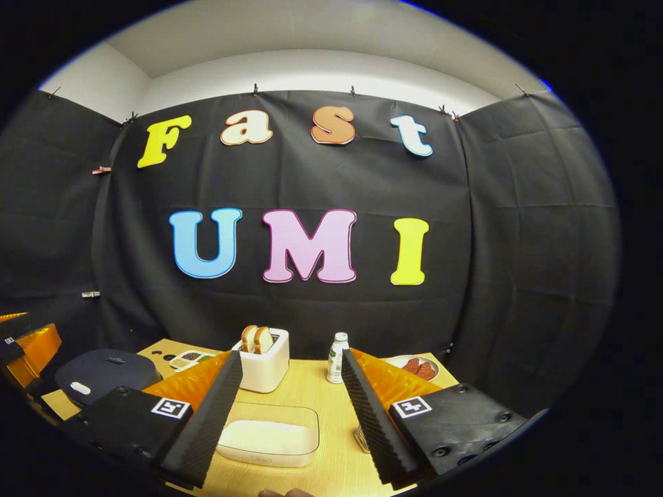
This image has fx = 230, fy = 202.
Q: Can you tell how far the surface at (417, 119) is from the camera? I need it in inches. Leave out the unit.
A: 39.9
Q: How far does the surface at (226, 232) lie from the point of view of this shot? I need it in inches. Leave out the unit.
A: 32.0
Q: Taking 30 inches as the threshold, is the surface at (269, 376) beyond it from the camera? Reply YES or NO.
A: NO
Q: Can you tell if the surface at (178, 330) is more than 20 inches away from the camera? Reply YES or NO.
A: YES
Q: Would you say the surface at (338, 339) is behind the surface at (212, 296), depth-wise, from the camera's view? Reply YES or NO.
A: NO
